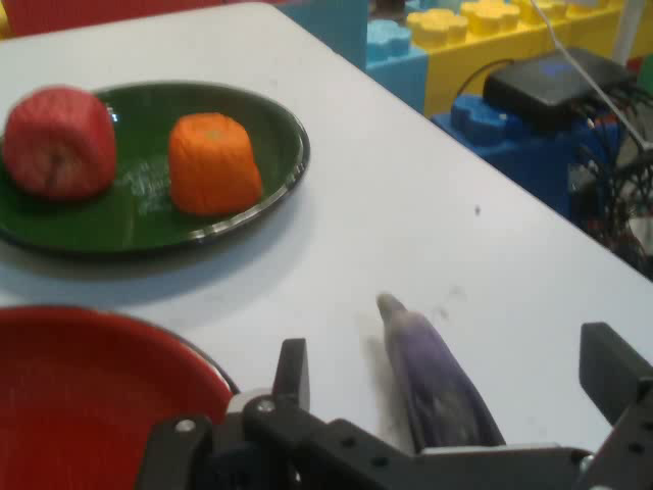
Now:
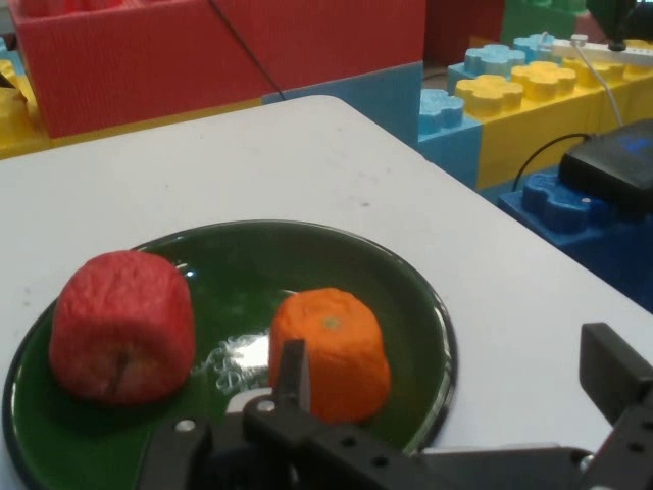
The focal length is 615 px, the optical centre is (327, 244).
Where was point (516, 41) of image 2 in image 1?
out of view
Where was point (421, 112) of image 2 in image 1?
[369, 40]
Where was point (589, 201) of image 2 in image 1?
[505, 118]
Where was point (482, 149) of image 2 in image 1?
[428, 79]
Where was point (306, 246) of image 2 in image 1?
[213, 101]
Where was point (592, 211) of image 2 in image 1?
[507, 127]
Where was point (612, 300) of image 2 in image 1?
[449, 147]
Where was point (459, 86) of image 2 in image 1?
[410, 18]
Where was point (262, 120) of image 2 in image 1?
[200, 21]
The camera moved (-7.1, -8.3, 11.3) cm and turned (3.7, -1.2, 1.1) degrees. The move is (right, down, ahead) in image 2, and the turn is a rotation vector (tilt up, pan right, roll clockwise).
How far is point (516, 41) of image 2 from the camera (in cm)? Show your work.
Match in image 1: out of view, so can't triangulate
Depth ≈ 150.5 cm
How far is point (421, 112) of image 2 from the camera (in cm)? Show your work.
Match in image 1: (369, 40)
Lens distortion: small
Corrected for the turn = (369, 40) rotated by (-3.7, 1.2, -1.1) degrees = (378, 82)
Disparity in x = 378 − 421 = -43 px
Pixels from centre = 378 − 327 = 51 px
Depth = (focal length × move right − pixels from centre × move ahead) ÷ disparity = (615 × (-7.1) − 51 × 11.3) ÷ (-43) = (-4366.5 − 576.3) ÷ (-43) = -4942.8 ÷ (-43) = 114.9 cm
